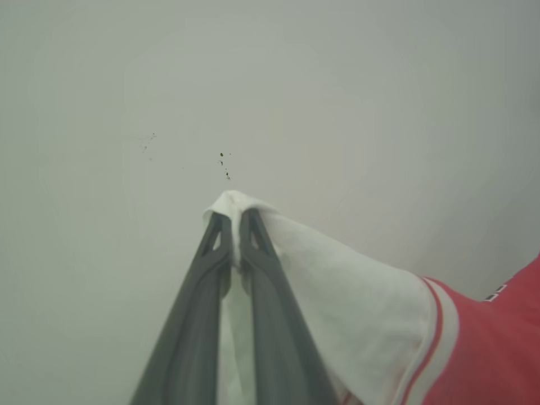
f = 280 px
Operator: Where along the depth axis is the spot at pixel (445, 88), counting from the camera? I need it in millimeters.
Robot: Maybe 469mm.
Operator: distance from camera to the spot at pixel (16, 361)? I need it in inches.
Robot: That's 12.4in.
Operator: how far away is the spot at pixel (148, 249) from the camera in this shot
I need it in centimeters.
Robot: That's 35.2cm.
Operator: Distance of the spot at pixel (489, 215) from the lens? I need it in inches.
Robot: About 21.5in from the camera.
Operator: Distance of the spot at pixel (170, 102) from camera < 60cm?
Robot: Yes
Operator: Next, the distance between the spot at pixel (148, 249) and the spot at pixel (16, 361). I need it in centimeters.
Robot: Estimated: 22.1cm.
